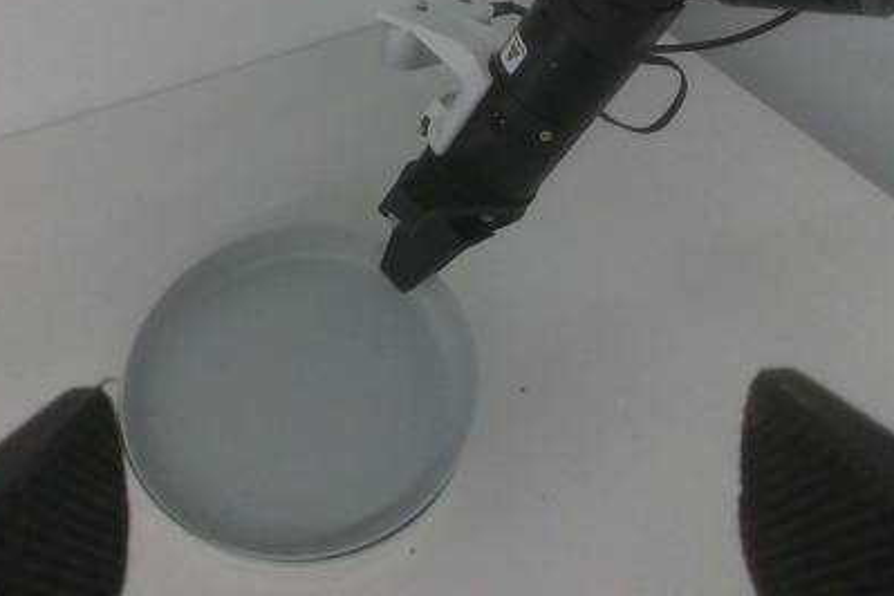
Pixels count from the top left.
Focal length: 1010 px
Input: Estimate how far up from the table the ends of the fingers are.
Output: The tips are 383 millimetres up.
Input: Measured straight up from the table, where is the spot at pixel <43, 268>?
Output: It's 0 millimetres up.
